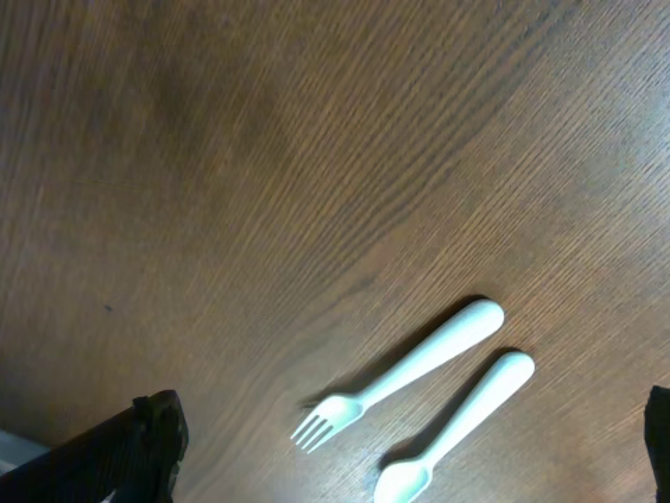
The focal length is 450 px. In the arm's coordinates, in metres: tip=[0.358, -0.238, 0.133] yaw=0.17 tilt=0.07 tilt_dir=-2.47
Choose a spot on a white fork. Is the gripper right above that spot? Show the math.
White fork: pixel (478, 322)
Spot straight below the gripper: (422, 193)
Gap right in the image ~ 0.032 m
Gap up in the image ~ -0.070 m
Image right, in the arm's axes = (cos(yaw), sin(yaw)) = (cos(0.17), sin(0.17)) = (0.986, 0.169)
Image up, in the arm's axes = (-sin(yaw), cos(yaw)) = (-0.169, 0.986)
Move = gap right * image right + gap up * image up = 0.032 * (0.986, 0.169) + (-0.070) * (-0.169, 0.986) = (0.043, -0.064) m
New position = tip + move = (0.358, -0.238) + (0.043, -0.064) = (0.401, -0.302) m
Length of the move = sqrt(0.043**2 + (-0.064)**2) = 0.077 m
Lined up (within 0.02 m)? 0.077 >= 0.02, so no
